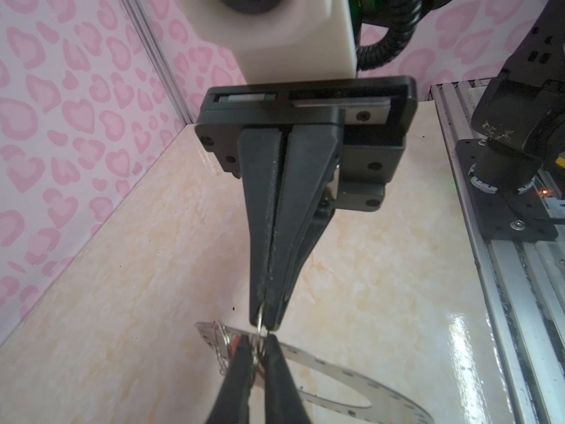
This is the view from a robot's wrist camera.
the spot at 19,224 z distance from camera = 40.5 centimeters
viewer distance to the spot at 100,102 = 53.9 centimeters
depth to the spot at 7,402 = 30.4 centimeters
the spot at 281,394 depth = 6.5 centimeters
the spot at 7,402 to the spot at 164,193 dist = 41.5 centimeters
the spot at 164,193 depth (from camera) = 55.8 centimeters
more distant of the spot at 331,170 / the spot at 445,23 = the spot at 445,23
